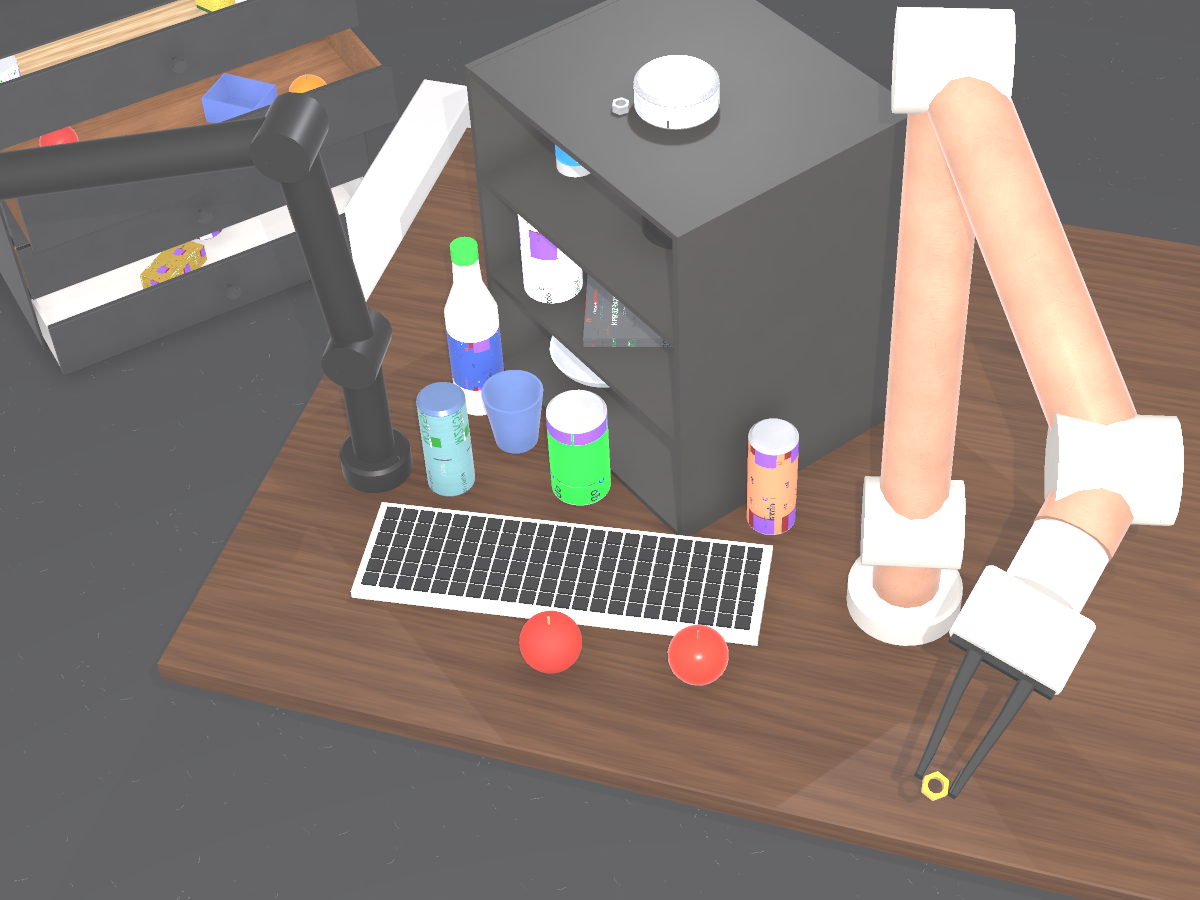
### Quick one: depth of the point at (575,789)? Use feet.
The distance from the camera to the point at (575,789) is 10.2 ft.

### How far does the point at (149,746) lie from the point of view of this shot? Use feet.
In camera coordinates, the point at (149,746) has a depth of 10.5 ft.

### distance from the nut at (620,106) to the can at (676,92)? Use feet.
distance from the nut at (620,106) to the can at (676,92) is roughly 0.2 ft

